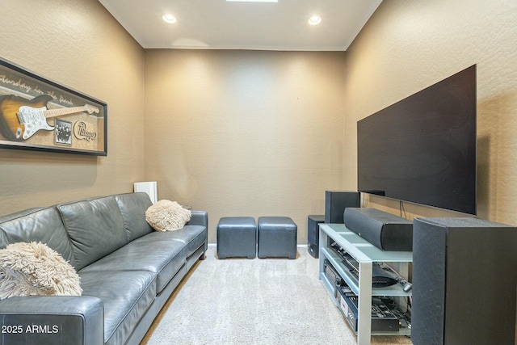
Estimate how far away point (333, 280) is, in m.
2.05
